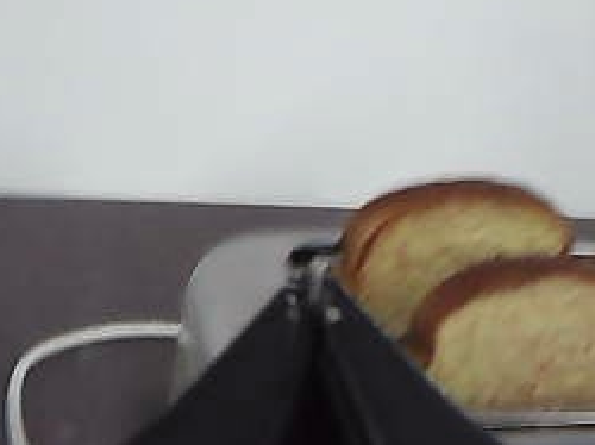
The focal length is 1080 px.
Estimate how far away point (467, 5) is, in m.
0.864
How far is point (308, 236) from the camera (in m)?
0.475
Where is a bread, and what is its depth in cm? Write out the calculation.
Position in the image: (522, 331)
Edge pixels: (539, 258), (539, 408)
Apparent size = 408 - 258 = 150 px
Actual size: about 5.5 cm
Depth = focal length * actual size / apparent size = 1080 * 5.5 / 150 = 39.6 cm
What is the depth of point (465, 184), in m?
0.443
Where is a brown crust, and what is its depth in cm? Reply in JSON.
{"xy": [479, 279], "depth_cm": 38.0}
